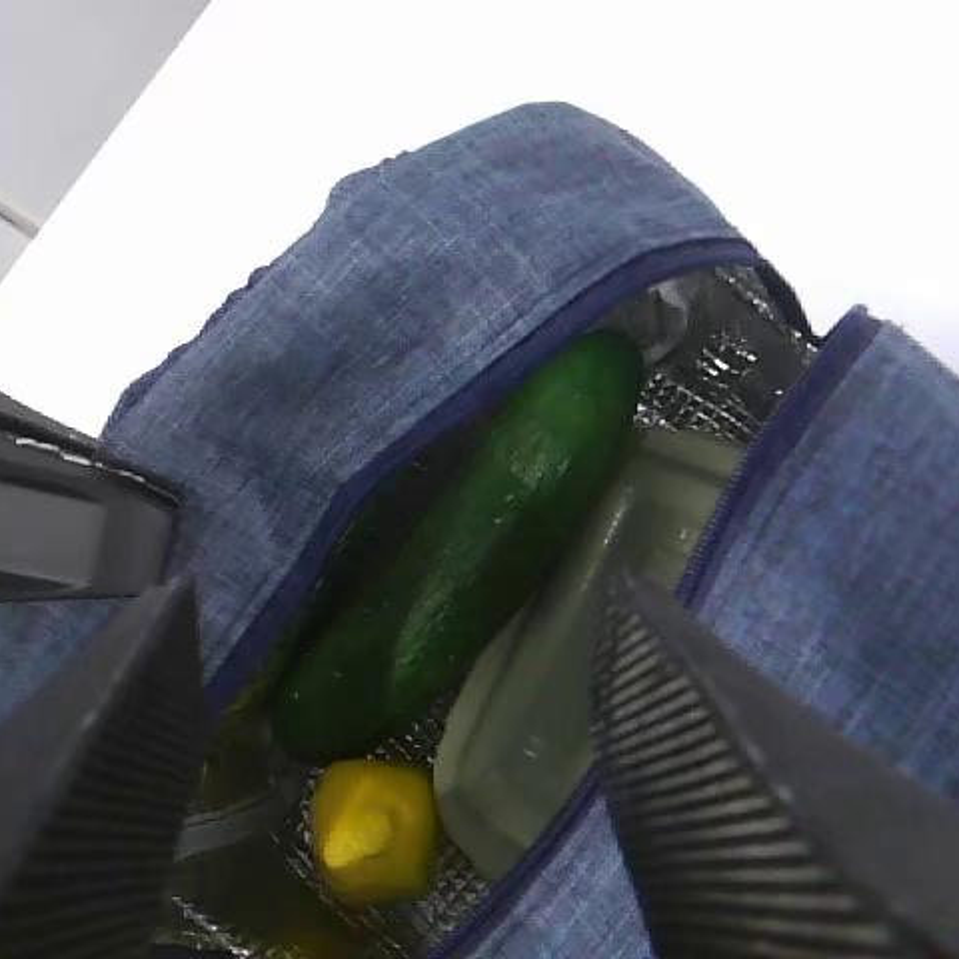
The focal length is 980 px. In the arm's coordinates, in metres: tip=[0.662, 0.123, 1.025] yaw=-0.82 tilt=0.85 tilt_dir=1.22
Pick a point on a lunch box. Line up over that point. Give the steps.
Lunch box: pixel (556, 670)
Going straight down, the gripper lands at: (707, 712)
Offset right in the picture ≈ -0.013 m
Offset up in the picture ≈ 0.005 m
Picture right, in the arm's axes = (cos(yaw), sin(yaw)) = (cos(-0.82), sin(-0.82)) = (0.682, -0.731)
Picture up, in the arm's axes = (-sin(yaw), cos(yaw)) = (0.731, 0.682)
Move = offset right * picture right + offset up * picture up = -0.013 * (0.682, -0.731) + 0.005 * (0.731, 0.682) = (-0.005, 0.013) m
Goal = tip + move = (0.662, 0.123) + (-0.005, 0.013) = (0.657, 0.136) m
Distance to move = sqrt((-0.005)^2 + 0.013^2) = 0.014 m
Lined up before the move (within 0.02 m)? 0.014 < 0.02, so yes
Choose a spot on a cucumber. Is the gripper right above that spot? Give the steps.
Cucumber: pixel (456, 550)
Going straight down, the gripper lands at: (707, 712)
Offset right in the picture ≈ -0.027 m
Offset up in the picture ≈ 0.031 m
Picture right, in the arm's axes = (cos(yaw), sin(yaw)) = (cos(-0.82), sin(-0.82)) = (0.682, -0.731)
Picture up, in the arm's axes = (-sin(yaw), cos(yaw)) = (0.731, 0.682)
Move = offset right * picture right + offset up * picture up = -0.027 * (0.682, -0.731) + 0.031 * (0.731, 0.682) = (0.004, 0.041) m
Goal = tip + move = (0.662, 0.123) + (0.004, 0.041) = (0.666, 0.164) m
Distance to move = sqrt(0.004^2 + 0.041^2) = 0.041 m
Lined up (within 0.02 m)? 0.041 >= 0.02, so no
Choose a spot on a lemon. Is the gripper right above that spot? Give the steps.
Lemon: pixel (360, 824)
Going straight down, the gripper lands at: (707, 712)
Offset right in the picture ≈ -0.064 m
Offset up in the picture ≈ -0.028 m
Picture right, in the arm's axes = (cos(yaw), sin(yaw)) = (cos(-0.82), sin(-0.82)) = (0.682, -0.731)
Picture up, in the arm's axes = (-sin(yaw), cos(yaw)) = (0.731, 0.682)
Move = offset right * picture right + offset up * picture up = -0.064 * (0.682, -0.731) + (-0.028) * (0.731, 0.682) = (-0.064, 0.028) m
Goal = tip + move = (0.662, 0.123) + (-0.064, 0.028) = (0.598, 0.151) m
Distance to move = sqrt((-0.064)^2 + 0.028^2) = 0.070 m
Lined up (within 0.02 m)? 0.070 >= 0.02, so no
